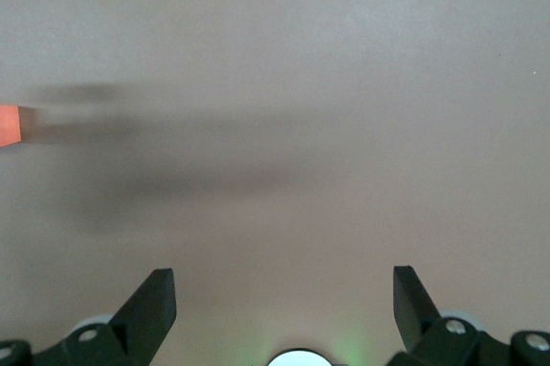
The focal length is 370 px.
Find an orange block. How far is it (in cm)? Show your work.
Location: (9, 111)
Edge pixels: (10, 106), (10, 143)
Apparent span = 143 - 106 = 37 px
True span ~ 6.4 cm
Depth = focal length * true span / apparent span = 370 * 6.4 / 37 = 64.0 cm
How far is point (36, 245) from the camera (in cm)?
69.9
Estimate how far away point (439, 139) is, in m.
0.631
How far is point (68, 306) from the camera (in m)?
0.726
